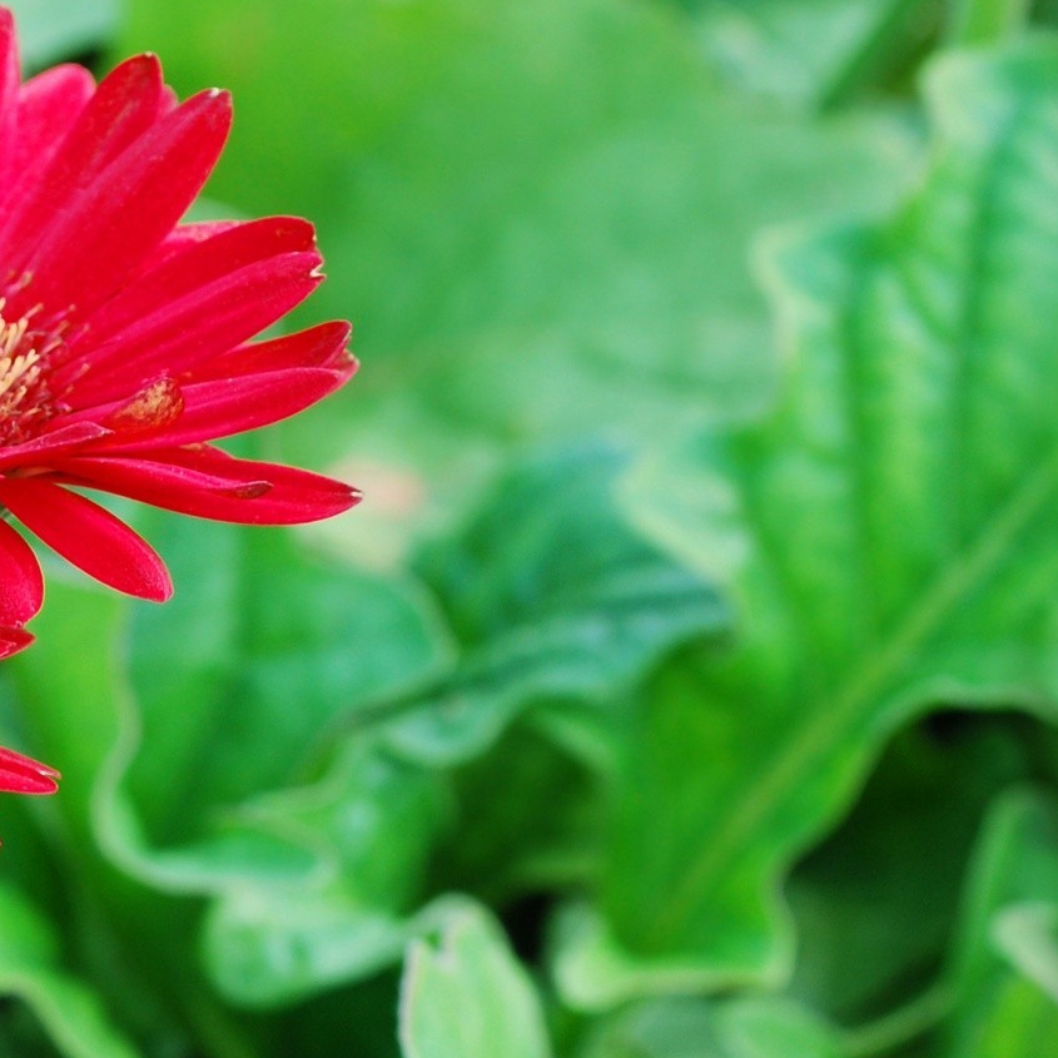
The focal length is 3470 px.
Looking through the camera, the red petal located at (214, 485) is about twenty-nine centimetres away.
